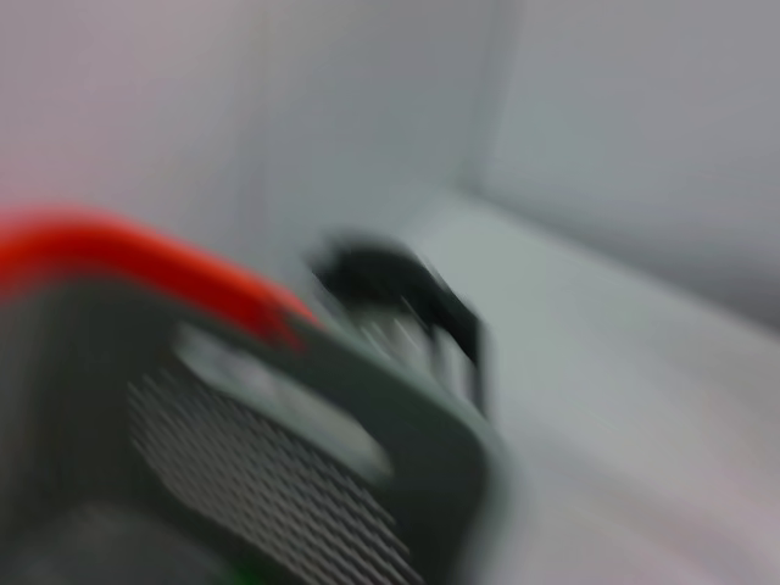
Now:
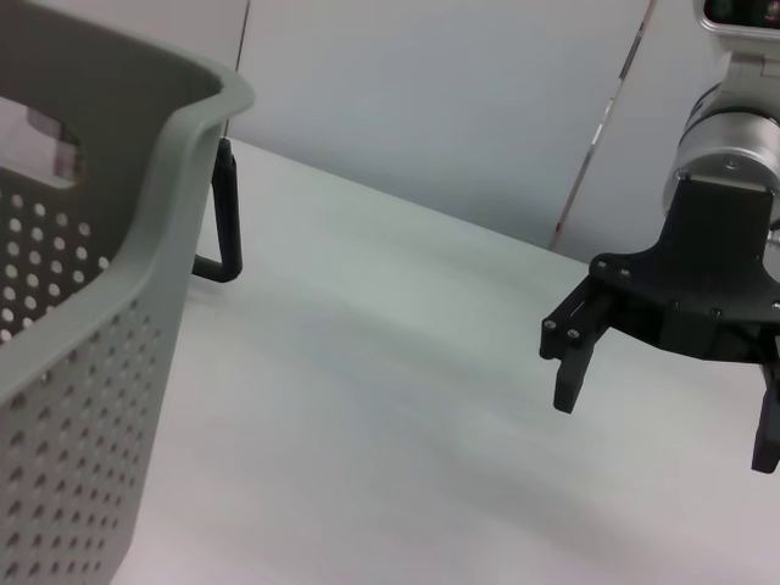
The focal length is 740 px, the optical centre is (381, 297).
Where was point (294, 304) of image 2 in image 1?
[529, 440]
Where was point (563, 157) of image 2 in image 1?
out of view
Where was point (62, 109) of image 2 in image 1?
[358, 416]
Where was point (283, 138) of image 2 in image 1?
[530, 208]
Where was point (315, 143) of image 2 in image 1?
[561, 215]
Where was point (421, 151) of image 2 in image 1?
[673, 232]
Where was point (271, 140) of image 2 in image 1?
[518, 209]
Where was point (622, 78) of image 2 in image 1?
out of view
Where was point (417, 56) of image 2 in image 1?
[679, 141]
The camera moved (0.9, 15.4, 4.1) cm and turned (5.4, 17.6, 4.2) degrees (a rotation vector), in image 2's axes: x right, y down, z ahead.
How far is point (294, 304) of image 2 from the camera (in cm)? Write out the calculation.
Same point in image 1: (529, 440)
Lens distortion: small
With the camera's turn undone = (529, 440) rotated by (-5.4, -17.6, -4.2) degrees = (313, 508)
Shift in y = 508 − 304 = 204 px
Pixels from centre = 508 − 297 = 211 px
Depth = (focal length × move down − pixels from centre × move ahead) ÷ shift = (740 × 15.4 − 211 × 4.1) ÷ 204 = (11396 − 865.1) ÷ 204 = 10530.9 ÷ 204 = 51.6 cm
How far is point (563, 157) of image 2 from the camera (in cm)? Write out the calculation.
Same point in image 1: out of view, so can't triangulate
Depth by eye ≈ 77.9 cm
